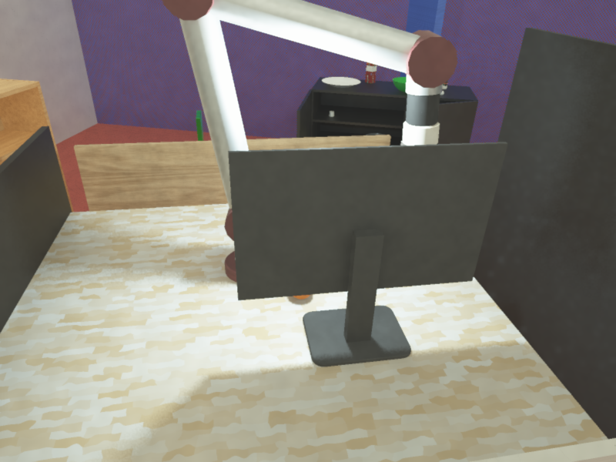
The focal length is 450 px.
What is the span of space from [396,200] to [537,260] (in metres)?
0.863

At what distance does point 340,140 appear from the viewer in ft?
5.863

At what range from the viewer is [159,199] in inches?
70.01

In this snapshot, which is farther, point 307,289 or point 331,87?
point 331,87

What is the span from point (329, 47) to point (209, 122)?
303mm

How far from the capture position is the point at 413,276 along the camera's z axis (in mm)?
961

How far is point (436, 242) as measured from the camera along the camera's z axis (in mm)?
925

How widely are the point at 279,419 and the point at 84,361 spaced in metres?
0.432

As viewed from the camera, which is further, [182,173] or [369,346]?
[182,173]

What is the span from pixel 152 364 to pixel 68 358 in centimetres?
17.9

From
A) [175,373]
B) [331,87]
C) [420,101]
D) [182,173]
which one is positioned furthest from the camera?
[331,87]

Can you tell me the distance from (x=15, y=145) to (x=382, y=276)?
1.431 meters

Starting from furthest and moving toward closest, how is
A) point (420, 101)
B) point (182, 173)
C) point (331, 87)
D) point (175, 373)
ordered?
point (331, 87) → point (182, 173) → point (420, 101) → point (175, 373)

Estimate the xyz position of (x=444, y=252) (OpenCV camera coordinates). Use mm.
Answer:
(285, 44, 941)

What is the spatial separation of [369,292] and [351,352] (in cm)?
14.1

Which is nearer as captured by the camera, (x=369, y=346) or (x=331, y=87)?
(x=369, y=346)

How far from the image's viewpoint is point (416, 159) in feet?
2.697

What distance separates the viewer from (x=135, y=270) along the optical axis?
1.217m

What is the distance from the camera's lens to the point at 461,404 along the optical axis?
2.847ft

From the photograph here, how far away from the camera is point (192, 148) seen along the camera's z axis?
169.8 centimetres

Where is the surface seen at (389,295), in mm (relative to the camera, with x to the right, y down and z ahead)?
(208, 164, 1154)

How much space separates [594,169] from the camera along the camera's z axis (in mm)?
1224

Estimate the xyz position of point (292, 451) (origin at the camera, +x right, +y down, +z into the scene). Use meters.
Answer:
(-0.027, 0.378, 0.774)
